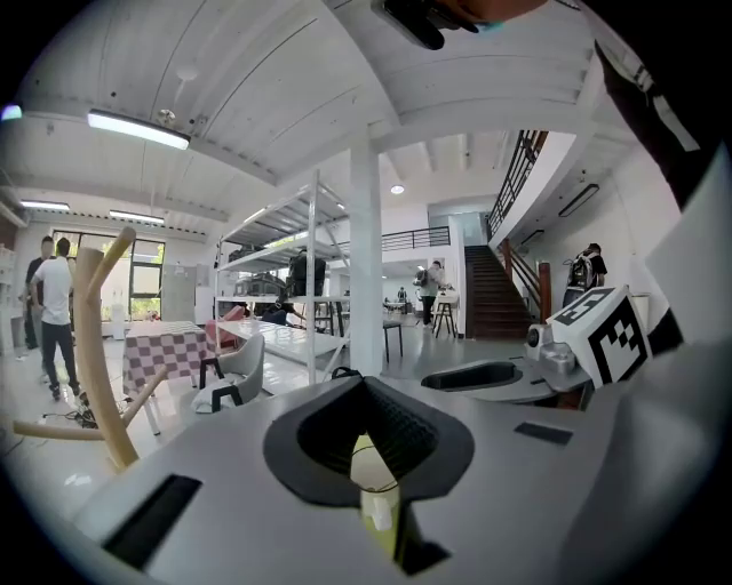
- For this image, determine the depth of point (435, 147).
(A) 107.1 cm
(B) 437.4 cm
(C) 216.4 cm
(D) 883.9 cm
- (B)
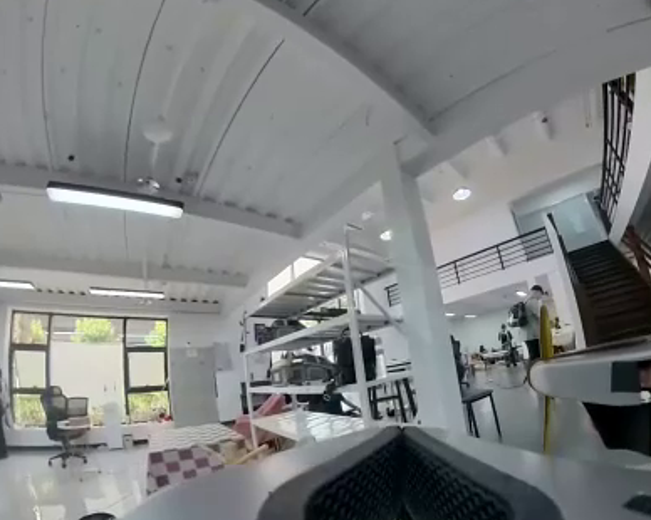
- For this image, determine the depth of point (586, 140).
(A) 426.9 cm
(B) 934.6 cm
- (A)
